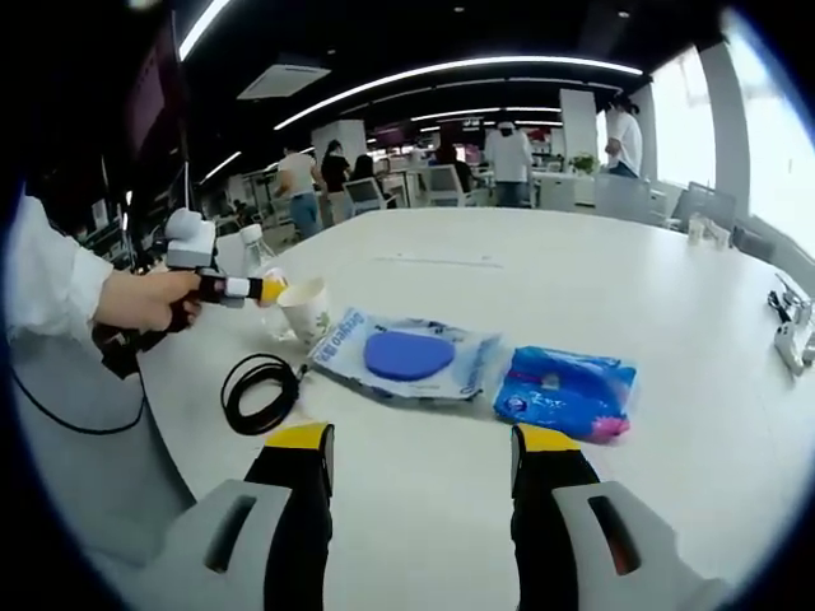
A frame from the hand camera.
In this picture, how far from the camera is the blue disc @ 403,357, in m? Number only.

0.296

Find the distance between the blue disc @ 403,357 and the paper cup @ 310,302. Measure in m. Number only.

0.128

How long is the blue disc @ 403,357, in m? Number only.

0.103

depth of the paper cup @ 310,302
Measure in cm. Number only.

30.2

